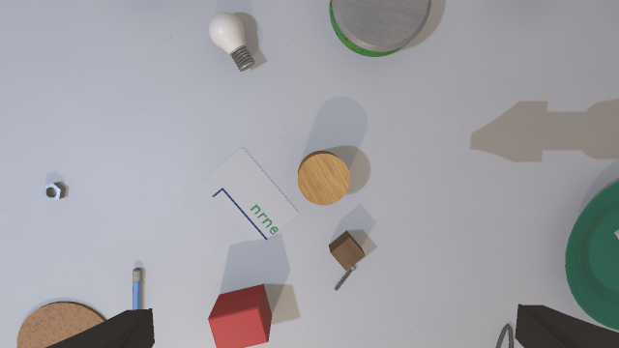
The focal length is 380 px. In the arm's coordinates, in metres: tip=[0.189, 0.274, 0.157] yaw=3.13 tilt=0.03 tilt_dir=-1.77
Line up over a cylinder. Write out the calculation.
Cylinder: pixel (323, 178)
Spot straight below the gripper: (311, 186)
Error right in the image ≈ 0.011 m
Error up in the image ≈ 0.007 m
Image right, in the arm's axes = (cos(yaw), sin(yaw)) = (cos(3.13), sin(3.13)) = (-1.000, 0.012)
Image up, in the arm's axes = (-sin(yaw), cos(yaw)) = (-0.012, -1.000)
Move = error right × image right + error up × image up = 0.011 × (-1.000, 0.012) + 0.007 × (-0.012, -1.000) = (-0.011, -0.007) m
New position = tip + move = (0.189, 0.274) + (-0.011, -0.007) = (0.178, 0.267) m
Distance to move = √((-0.011)² + (-0.007)²) = 0.013 m
Lined up before moving (within 0.02 m)? 0.013 < 0.02, so yes
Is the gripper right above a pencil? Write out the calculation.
Pencil: pixel (136, 288)
Spot straight below the gripper: (311, 186)
Error right in the image ≈ -0.171 m
Error up in the image ≈ -0.107 m
Image right, in the arm's axes = (cos(yaw), sin(yaw)) = (cos(3.13), sin(3.13)) = (-1.000, 0.012)
Image up, in the arm's axes = (-sin(yaw), cos(yaw)) = (-0.012, -1.000)
Move = error right × image right + error up × image up = -0.171 × (-1.000, 0.012) + (-0.107) × (-0.012, -1.000) = (0.172, 0.105) m
New position = tip + move = (0.189, 0.274) + (0.172, 0.105) = (0.361, 0.379) m
Distance to move = √(0.172² + 0.105²) = 0.202 m
Lined up (within 0.02 m)? 0.202 ≥ 0.02, so no
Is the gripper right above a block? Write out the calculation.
Block: pixel (346, 250)
Spot straight below the gripper: (311, 186)
Error right in the image ≈ 0.034 m
Error up in the image ≈ -0.064 m
Image right, in the arm's axes = (cos(yaw), sin(yaw)) = (cos(3.13), sin(3.13)) = (-1.000, 0.012)
Image up, in the arm's axes = (-sin(yaw), cos(yaw)) = (-0.012, -1.000)
Move = error right × image right + error up × image up = 0.034 × (-1.000, 0.012) + (-0.064) × (-0.012, -1.000) = (-0.033, 0.064) m
New position = tip + move = (0.189, 0.274) + (-0.033, 0.064) = (0.156, 0.338) m
Distance to move = √((-0.033)² + 0.064²) = 0.072 m
Lined up (within 0.02 m)? 0.072 ≥ 0.02, so no
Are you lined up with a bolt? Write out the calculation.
Bolt: pixel (344, 277)
Spot straight below the gripper: (311, 186)
Error right in the image ≈ 0.035 m
Error up in the image ≈ -0.100 m
Image right, in the arm's axes = (cos(yaw), sin(yaw)) = (cos(3.13), sin(3.13)) = (-1.000, 0.012)
Image up, in the arm's axes = (-sin(yaw), cos(yaw)) = (-0.012, -1.000)
Move = error right × image right + error up × image up = 0.035 × (-1.000, 0.012) + (-0.100) × (-0.012, -1.000) = (-0.034, 0.100) m
New position = tip + move = (0.189, 0.274) + (-0.034, 0.100) = (0.155, 0.374) m
Distance to move = √((-0.034)² + 0.100²) = 0.106 m
Lined up (within 0.02 m)? 0.106 ≥ 0.02, so no
